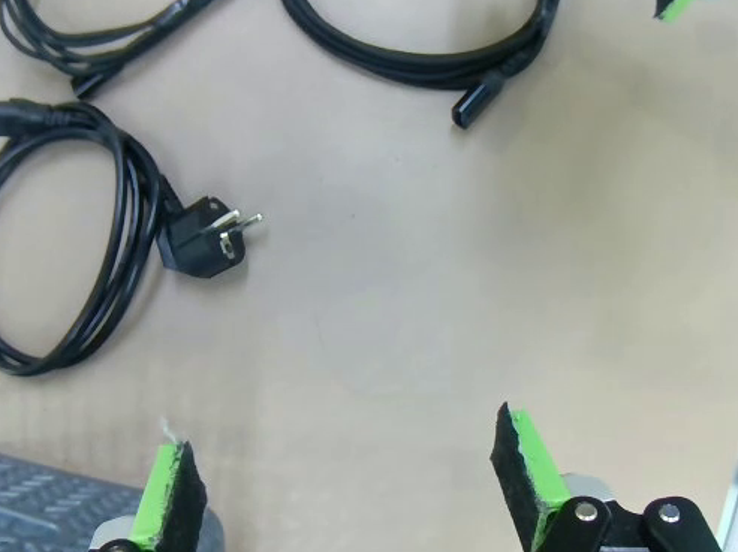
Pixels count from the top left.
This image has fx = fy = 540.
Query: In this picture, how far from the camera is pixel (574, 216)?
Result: 28 centimeters
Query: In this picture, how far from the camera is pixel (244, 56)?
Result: 28 centimeters
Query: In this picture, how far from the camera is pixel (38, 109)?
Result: 26 centimeters
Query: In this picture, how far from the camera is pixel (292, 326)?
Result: 28 centimeters
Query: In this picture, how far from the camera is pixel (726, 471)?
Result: 27 centimeters
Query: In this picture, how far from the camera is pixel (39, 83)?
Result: 29 centimeters
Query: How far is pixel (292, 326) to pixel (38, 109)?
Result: 19 centimeters
